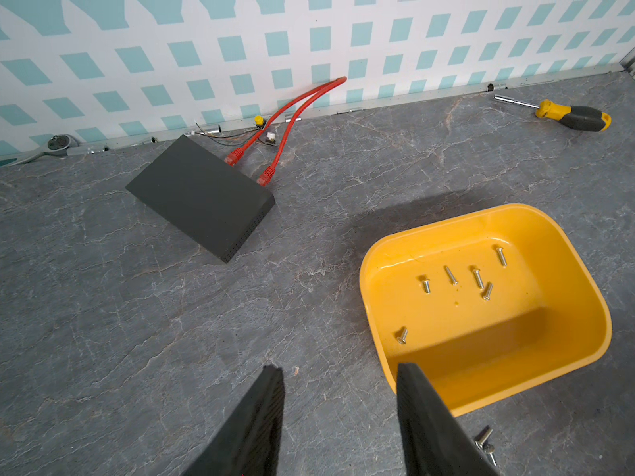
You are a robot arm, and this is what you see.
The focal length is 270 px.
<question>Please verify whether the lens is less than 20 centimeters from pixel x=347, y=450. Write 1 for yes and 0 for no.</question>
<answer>0</answer>
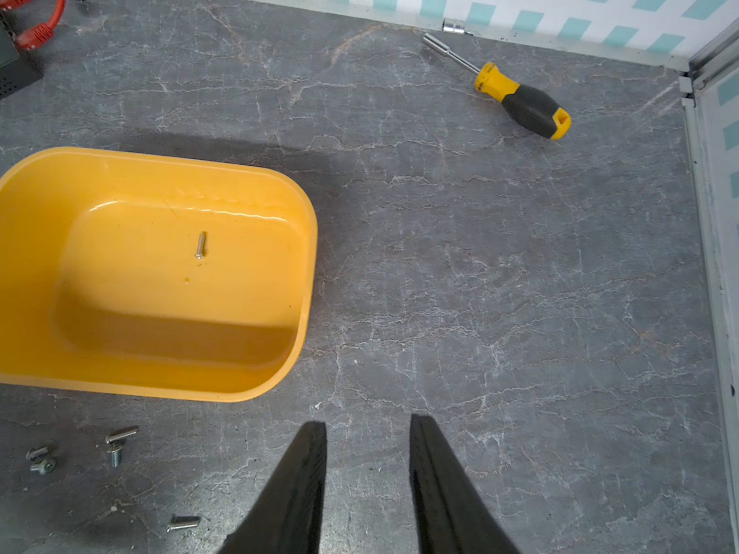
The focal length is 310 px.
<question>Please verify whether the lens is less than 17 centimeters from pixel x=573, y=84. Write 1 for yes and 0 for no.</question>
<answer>0</answer>
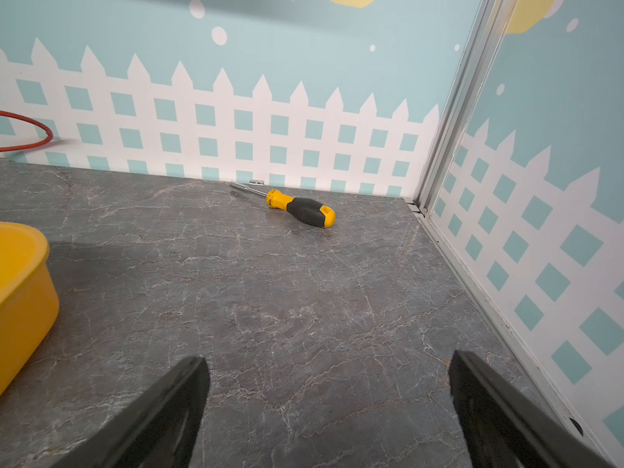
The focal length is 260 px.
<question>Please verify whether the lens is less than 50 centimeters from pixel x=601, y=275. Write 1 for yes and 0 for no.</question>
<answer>1</answer>
